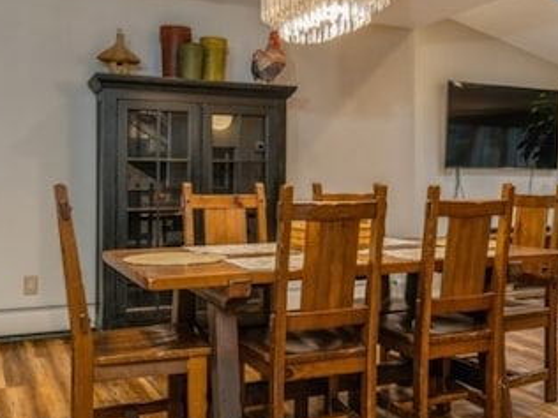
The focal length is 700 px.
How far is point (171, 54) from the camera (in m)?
4.766
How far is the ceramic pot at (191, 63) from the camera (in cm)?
475.0
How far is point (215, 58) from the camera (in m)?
4.801
